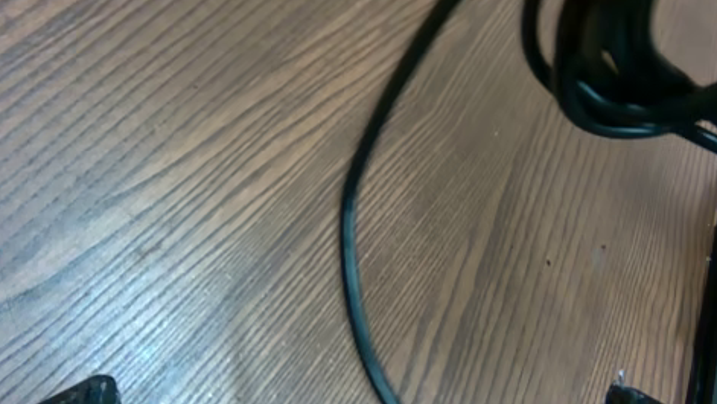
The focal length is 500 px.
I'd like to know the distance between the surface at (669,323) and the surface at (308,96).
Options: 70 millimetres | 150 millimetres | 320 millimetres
320 millimetres
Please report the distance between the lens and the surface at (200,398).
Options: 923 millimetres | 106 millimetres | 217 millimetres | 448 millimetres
217 millimetres
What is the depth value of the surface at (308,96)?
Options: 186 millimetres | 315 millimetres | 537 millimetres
315 millimetres
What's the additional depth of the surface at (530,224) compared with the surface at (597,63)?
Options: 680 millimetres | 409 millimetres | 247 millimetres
247 millimetres
